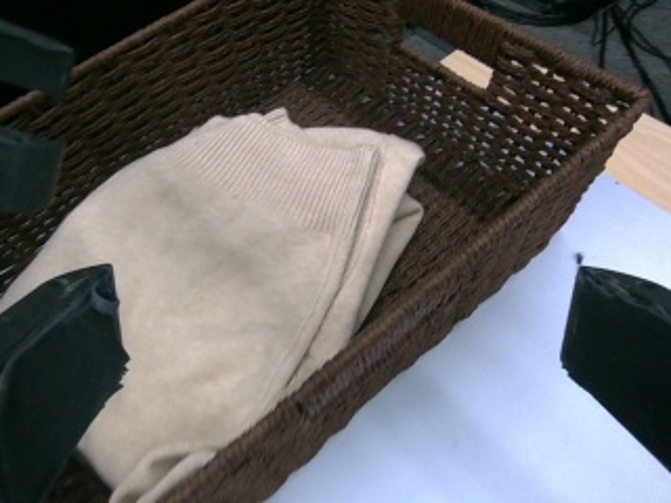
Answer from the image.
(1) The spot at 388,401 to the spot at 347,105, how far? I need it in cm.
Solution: approximately 26 centimeters
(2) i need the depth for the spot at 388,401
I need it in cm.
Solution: approximately 29 centimeters
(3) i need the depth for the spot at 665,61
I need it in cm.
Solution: approximately 132 centimeters
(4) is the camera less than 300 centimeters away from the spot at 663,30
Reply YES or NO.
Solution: YES
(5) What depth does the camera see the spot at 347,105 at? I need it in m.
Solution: approximately 0.41 meters
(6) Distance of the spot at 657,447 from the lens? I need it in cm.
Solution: approximately 7 centimeters
